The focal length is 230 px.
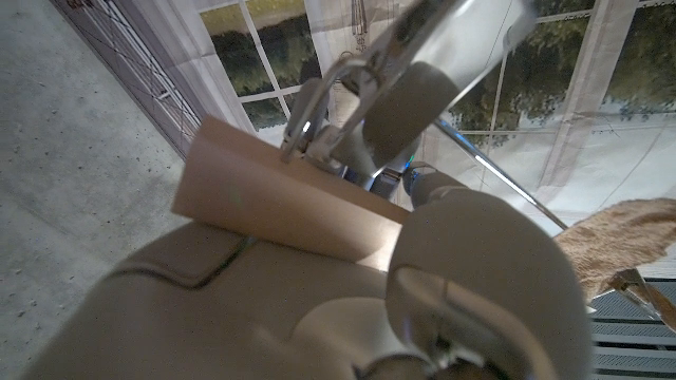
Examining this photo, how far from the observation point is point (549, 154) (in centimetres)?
35.4

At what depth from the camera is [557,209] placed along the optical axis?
1.401ft

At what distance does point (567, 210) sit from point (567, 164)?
11.8 centimetres

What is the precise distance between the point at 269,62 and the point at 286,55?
1.27 inches

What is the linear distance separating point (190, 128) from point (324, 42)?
1.059ft

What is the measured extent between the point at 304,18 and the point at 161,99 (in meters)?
0.303

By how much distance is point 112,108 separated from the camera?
0.496 metres

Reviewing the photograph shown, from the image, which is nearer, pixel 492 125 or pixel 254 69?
pixel 492 125

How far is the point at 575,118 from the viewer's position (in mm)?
323

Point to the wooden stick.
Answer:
(281,201)

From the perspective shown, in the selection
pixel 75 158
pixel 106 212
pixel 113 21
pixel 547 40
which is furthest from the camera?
pixel 106 212

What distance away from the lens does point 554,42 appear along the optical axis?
0.965ft

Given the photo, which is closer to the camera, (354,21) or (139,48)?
(354,21)

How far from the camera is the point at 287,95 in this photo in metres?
0.425

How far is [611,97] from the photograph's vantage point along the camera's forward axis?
0.302 meters

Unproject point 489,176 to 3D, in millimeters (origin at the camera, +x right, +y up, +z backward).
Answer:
(251, 34, -401)

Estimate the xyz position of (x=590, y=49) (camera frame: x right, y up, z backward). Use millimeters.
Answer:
(303, 168, -287)

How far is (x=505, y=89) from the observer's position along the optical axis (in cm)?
33.4
